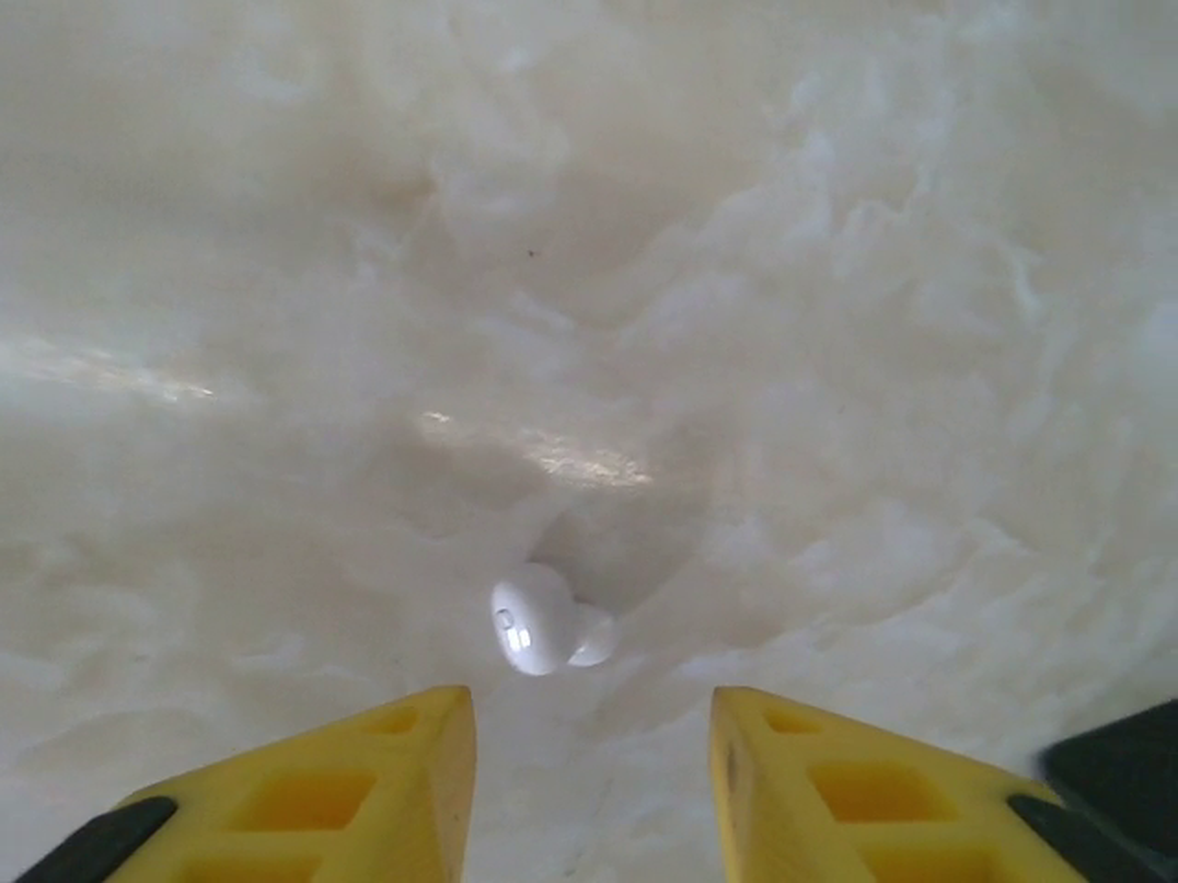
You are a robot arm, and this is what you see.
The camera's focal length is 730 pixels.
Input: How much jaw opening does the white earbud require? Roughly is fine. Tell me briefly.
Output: The white earbud: about 18mm.
